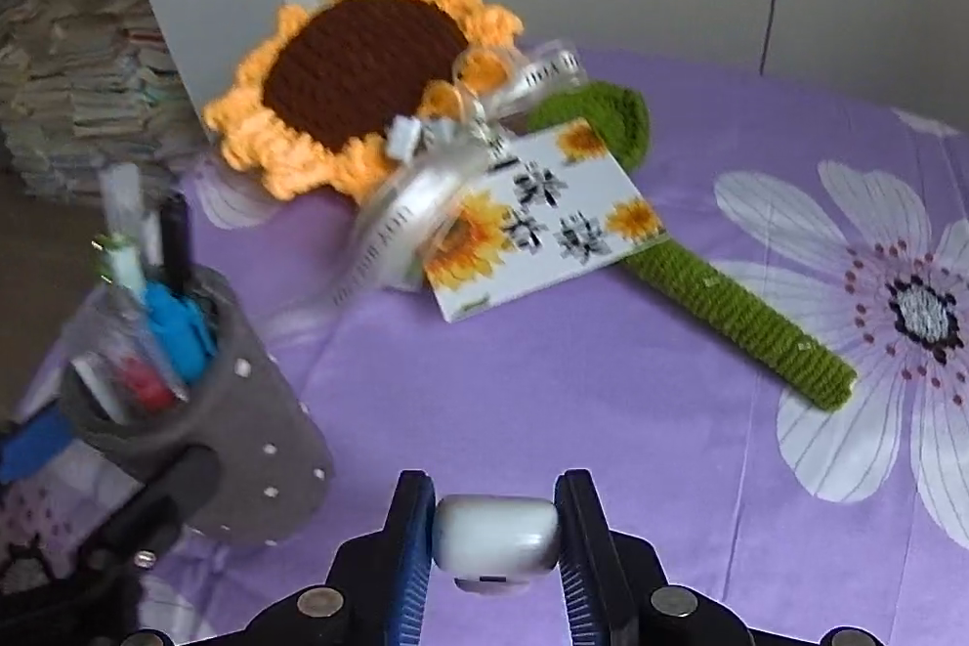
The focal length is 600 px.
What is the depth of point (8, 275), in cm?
115.4
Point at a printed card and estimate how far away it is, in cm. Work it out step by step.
Pixel: (555, 208)
Edge pixels: (434, 253), (626, 174)
Apparent size = √((626 − 434)² + (253 − 174)²) = 208 px
Physical size ≈ 10.2 cm
Depth = focal length × physical size ÷ apparent size = 600 × 10.2 ÷ 208 = 29.4 cm
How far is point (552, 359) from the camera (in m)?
0.267
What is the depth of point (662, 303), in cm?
28.0
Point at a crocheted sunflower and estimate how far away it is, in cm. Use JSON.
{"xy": [311, 103], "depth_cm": 31.7}
